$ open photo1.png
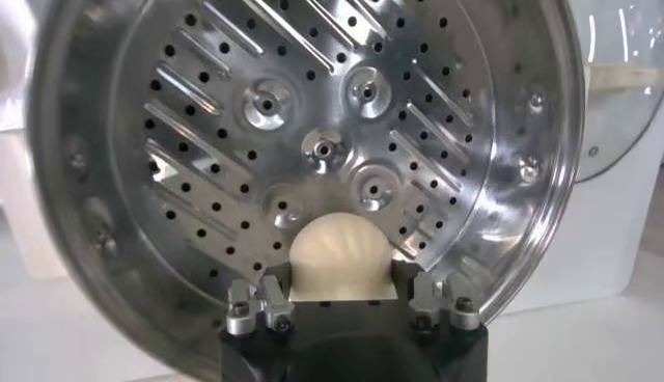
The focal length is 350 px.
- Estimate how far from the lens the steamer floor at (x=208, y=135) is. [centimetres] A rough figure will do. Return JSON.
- {"result_cm": 23}
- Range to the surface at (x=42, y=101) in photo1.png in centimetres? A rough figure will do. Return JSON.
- {"result_cm": 15}
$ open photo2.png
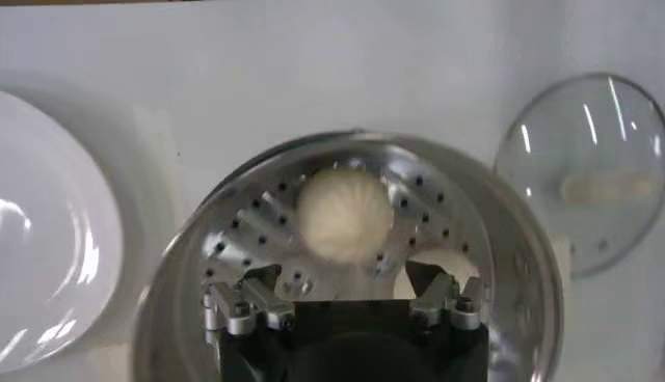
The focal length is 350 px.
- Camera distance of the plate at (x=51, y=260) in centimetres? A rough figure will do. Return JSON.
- {"result_cm": 37}
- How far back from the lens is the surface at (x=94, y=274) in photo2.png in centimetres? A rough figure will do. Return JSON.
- {"result_cm": 38}
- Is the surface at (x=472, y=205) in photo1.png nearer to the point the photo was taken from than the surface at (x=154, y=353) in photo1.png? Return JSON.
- {"result": false}
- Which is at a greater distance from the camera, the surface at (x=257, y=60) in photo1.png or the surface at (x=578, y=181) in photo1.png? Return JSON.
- {"result": "surface at (x=578, y=181) in photo1.png"}
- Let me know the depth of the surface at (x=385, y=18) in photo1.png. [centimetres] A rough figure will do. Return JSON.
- {"result_cm": 24}
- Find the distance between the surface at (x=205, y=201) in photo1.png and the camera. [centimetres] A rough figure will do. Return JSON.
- {"result_cm": 24}
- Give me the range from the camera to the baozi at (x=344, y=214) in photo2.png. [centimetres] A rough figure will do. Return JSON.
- {"result_cm": 24}
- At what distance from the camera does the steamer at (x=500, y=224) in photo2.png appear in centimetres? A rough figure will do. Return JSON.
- {"result_cm": 27}
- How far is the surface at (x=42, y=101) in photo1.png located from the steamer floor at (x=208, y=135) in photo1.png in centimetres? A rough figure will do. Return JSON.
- {"result_cm": 9}
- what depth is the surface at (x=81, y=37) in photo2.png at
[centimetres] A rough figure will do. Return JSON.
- {"result_cm": 35}
